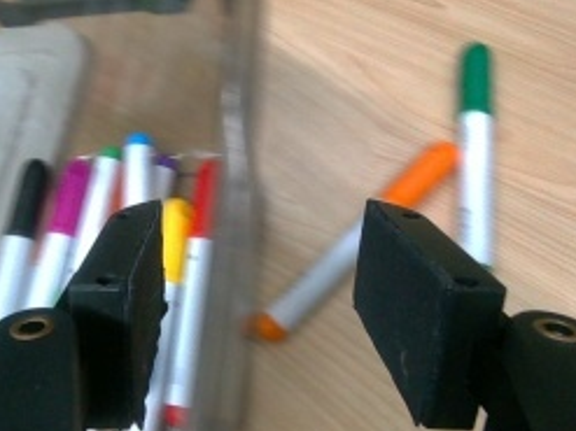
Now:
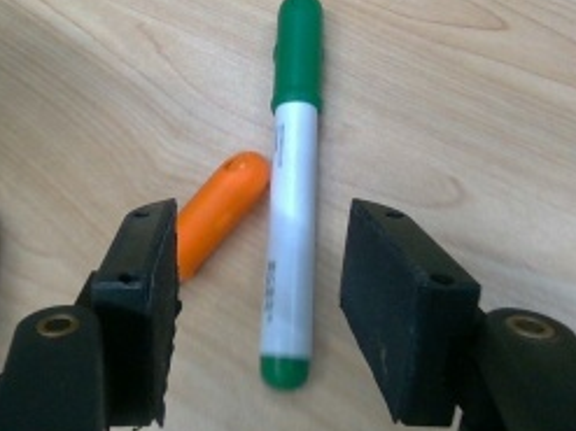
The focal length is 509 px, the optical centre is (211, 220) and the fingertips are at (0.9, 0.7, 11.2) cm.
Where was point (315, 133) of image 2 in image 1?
[491, 133]
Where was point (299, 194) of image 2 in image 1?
[482, 169]
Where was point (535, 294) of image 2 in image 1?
out of view
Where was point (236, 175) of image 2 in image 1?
[439, 155]
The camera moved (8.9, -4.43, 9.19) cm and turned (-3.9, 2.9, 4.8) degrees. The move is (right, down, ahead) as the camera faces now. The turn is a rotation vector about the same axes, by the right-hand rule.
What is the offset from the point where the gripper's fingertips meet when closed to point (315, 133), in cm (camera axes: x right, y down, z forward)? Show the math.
Same point in image 1: (491, 133)
Lens distortion: small
Without the rotation = (491, 133) rotated by (3.9, -2.9, -4.8) degrees = (453, 78)
Parallax in x = 453 - 315 = 138 px
Pixels from centre = 453 - 211 = 242 px
Depth = (focal length · move right - pixels from centre · move ahead) / parallax = (509 · 8.9 - 242 · 9.19) / 138 = (4530.1 - 2223.98) / 138 = 2306.12 / 138 = 16.7 cm
Right of the camera = (x - centre x) · depth / focal length = (315 - 211) · 16.7 / 509 = 3.4 cm
Down from the camera = (y - centre y) · depth / focal length = (133 - 220) · 16.7 / 509 = -2.9 cm
Offset = (right, down, depth) - fingertips = (3.4, -2.9, 16.7) - (0.9, 0.7, 11.2) = (2.5, -3.6, 5.5) cm
Between the fingers? no
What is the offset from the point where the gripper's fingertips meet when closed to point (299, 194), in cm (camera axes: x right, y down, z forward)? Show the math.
Same point in image 1: (482, 169)
Lens distortion: small
Without the rotation = (482, 169) rotated by (3.9, -2.9, -4.8) degrees = (446, 114)
Parallax in x = 446 - 299 = 147 px
Pixels from centre = 446 - 211 = 235 px
Depth = (focal length · move right - pixels from centre · move ahead) / parallax = (509 · 8.9 - 235 · 9.19) / 147 = (4530.1 - 2159.65) / 147 = 2370.45 / 147 = 16.1 cm
Right of the camera = (x - centre x) · depth / focal length = (299 - 211) · 16.1 / 509 = 2.8 cm
Down from the camera = (y - centre y) · depth / focal length = (194 - 220) · 16.1 / 509 = -0.8 cm
Offset = (right, down, depth) - fingertips = (2.8, -0.8, 16.1) - (0.9, 0.7, 11.2) = (1.9, -1.5, 4.9) cm
Between the fingers? no
